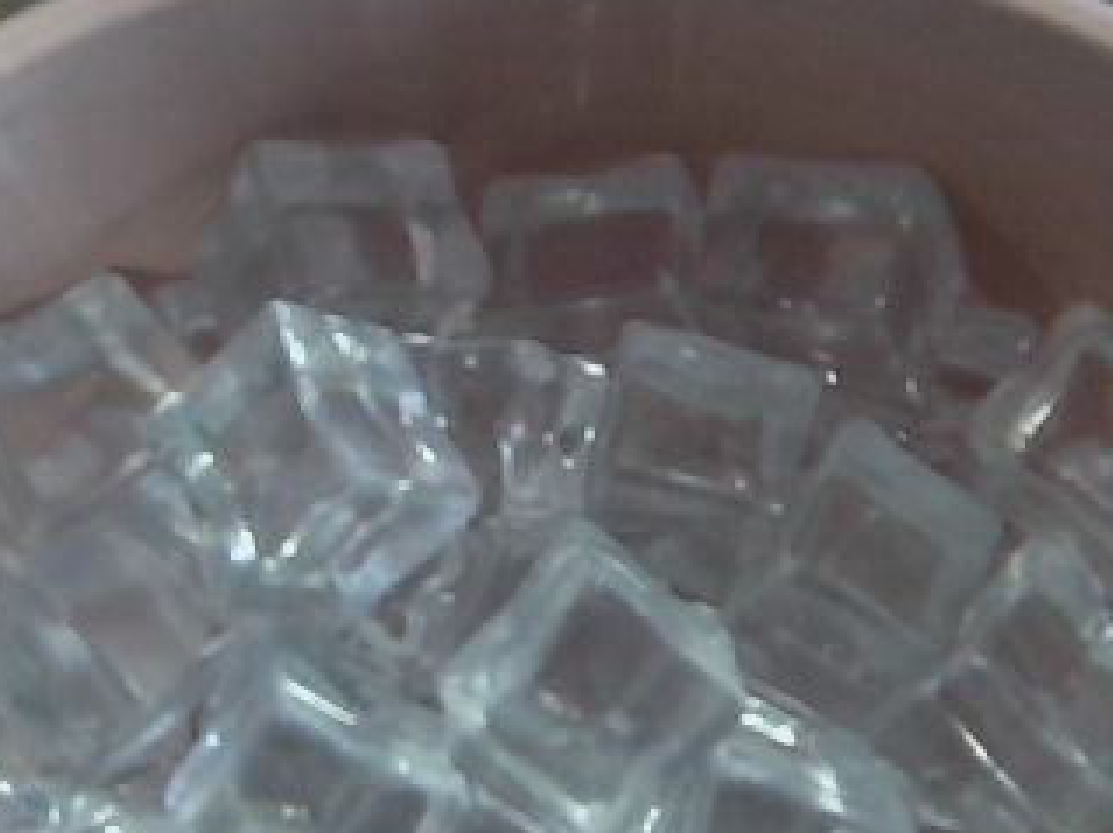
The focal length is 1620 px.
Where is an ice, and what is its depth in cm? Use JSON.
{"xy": [29, 421], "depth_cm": 16.6}
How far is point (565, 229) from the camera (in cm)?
17.9
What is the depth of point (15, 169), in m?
0.139
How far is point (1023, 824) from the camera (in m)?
0.173
